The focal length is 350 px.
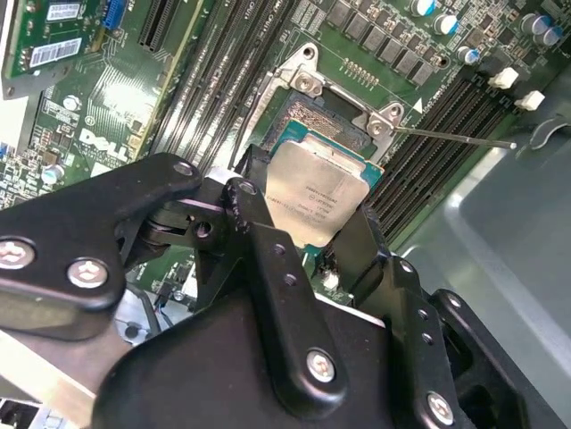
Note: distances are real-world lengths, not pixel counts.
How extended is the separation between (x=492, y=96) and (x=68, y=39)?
0.193m

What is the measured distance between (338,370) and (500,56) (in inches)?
7.12

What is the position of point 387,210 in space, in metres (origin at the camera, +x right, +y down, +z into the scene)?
(0.065, -0.001, 0.223)

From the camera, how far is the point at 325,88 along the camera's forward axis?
18.4 cm

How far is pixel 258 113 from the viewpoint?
0.189 metres

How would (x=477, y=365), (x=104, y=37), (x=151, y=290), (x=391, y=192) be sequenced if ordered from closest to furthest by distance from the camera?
1. (x=477, y=365)
2. (x=104, y=37)
3. (x=391, y=192)
4. (x=151, y=290)

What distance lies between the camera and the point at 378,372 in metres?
0.079

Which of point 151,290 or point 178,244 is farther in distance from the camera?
point 151,290

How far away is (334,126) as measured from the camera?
7.58 inches

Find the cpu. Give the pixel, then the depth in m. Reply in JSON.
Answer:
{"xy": [317, 188], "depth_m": 0.147}

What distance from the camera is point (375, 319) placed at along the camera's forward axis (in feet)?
0.316

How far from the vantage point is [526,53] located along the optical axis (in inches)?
7.06

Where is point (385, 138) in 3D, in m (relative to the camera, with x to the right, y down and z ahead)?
(0.057, -0.041, 0.198)

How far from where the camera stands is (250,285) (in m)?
0.083

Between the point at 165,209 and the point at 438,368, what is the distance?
0.266 ft

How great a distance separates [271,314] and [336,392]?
19 millimetres

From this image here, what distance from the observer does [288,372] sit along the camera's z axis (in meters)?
0.061

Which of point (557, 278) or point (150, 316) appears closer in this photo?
point (557, 278)
